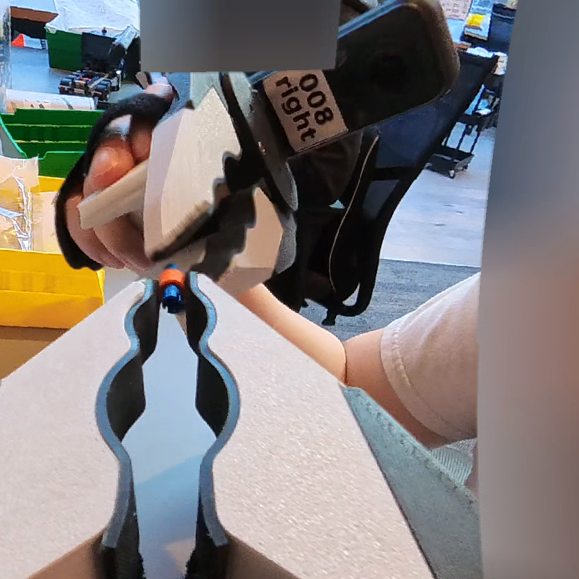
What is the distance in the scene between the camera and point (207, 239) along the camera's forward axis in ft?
0.598

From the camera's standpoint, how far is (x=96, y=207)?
0.187 m

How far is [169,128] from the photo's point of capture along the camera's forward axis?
184 millimetres

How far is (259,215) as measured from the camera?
219mm

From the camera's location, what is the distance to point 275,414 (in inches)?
3.55

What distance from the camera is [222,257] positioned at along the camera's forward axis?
17.3 cm

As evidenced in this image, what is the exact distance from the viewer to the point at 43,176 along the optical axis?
2.222 feet

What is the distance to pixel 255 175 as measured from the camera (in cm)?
24.7
